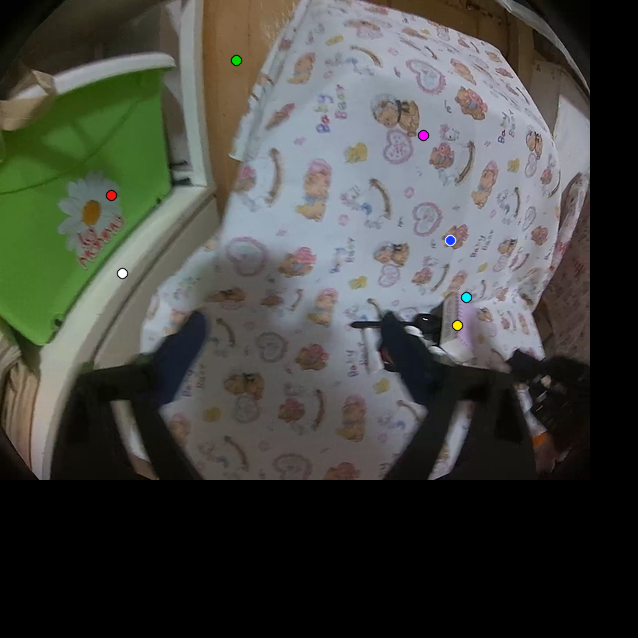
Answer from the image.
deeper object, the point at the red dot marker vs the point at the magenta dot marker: point at the red dot marker
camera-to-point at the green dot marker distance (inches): 15
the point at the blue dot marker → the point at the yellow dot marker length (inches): 4
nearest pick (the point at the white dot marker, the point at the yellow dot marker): point at the yellow dot marker
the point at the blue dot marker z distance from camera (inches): 7
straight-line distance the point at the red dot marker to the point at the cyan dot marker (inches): 20
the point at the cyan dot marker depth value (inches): 9
